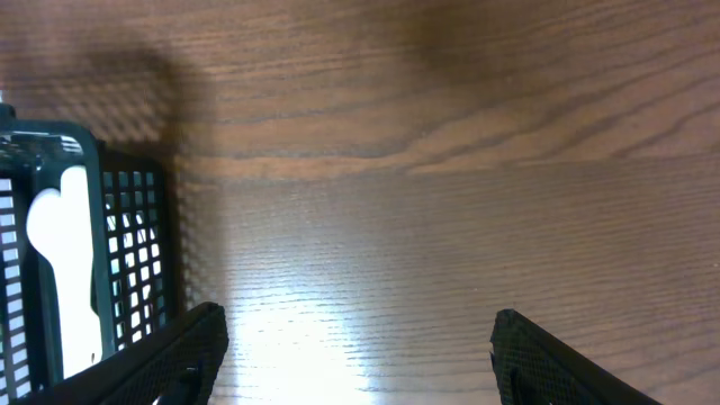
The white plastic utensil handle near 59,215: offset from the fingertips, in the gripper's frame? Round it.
left: 0.22 meters, then down: 0.05 meters, then forward: 0.16 meters
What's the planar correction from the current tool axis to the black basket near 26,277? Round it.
left: 0.24 meters, then down: 0.09 meters
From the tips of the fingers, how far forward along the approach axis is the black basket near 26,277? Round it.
0.14 meters
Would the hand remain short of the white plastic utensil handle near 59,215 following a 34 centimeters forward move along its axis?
nope
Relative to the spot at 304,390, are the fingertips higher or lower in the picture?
higher
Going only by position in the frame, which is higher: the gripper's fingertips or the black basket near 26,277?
the black basket near 26,277
